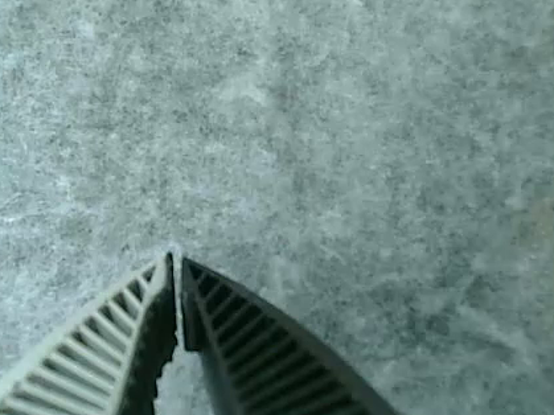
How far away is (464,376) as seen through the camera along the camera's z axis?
143 mm

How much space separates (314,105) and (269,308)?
0.07 m

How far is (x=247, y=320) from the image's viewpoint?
4.27 inches

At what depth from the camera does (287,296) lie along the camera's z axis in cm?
14.6

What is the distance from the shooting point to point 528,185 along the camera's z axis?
0.15m

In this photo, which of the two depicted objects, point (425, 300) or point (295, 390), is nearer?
point (295, 390)

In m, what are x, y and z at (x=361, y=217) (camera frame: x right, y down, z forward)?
(0.021, 0.002, 0.150)

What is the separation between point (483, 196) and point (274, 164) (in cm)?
5.2

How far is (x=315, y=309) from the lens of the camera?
14.5 cm

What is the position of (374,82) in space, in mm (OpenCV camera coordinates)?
(25, -32, 157)

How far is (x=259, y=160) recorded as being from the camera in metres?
0.15

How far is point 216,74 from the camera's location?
157mm

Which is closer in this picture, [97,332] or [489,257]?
[97,332]

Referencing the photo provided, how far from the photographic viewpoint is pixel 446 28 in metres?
0.16

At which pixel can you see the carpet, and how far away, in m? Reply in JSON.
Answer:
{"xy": [210, 38], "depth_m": 0.159}

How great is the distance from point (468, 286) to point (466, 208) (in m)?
0.02

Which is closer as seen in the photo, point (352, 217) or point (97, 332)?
point (97, 332)

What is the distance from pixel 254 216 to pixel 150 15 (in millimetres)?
63
